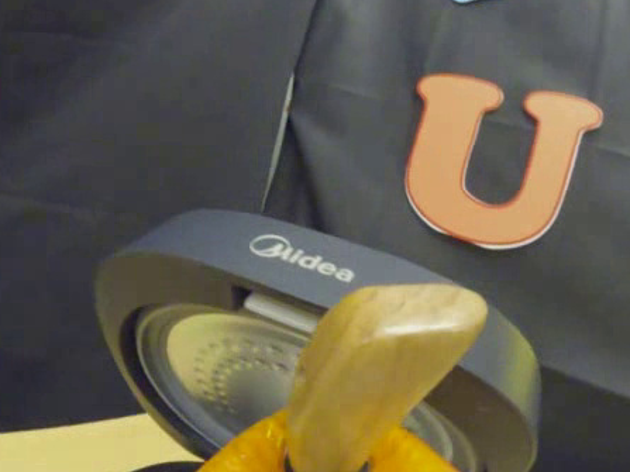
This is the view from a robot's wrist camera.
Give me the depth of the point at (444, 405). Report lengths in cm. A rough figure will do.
About 12 centimetres
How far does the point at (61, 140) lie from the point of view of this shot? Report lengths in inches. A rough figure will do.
About 30 inches
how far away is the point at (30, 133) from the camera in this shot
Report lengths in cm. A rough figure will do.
About 72 centimetres
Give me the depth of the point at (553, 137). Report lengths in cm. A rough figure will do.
About 62 centimetres
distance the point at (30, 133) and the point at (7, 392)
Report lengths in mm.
About 649 millimetres
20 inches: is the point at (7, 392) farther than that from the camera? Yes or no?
Yes
